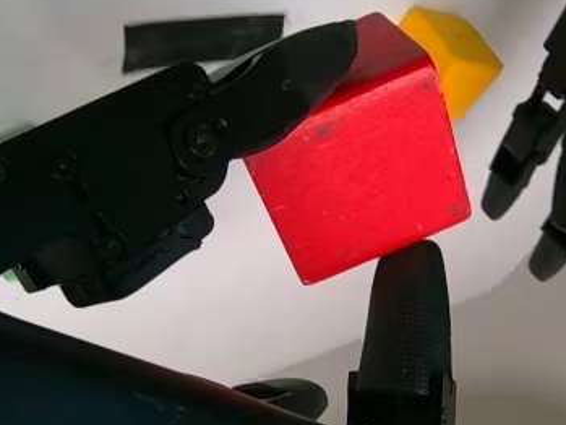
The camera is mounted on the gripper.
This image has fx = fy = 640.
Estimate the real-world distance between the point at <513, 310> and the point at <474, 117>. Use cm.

96.2

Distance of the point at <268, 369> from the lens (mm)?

845

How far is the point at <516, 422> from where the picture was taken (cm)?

121.7

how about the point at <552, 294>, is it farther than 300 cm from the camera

No

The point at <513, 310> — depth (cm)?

138.0

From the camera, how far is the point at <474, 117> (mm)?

533

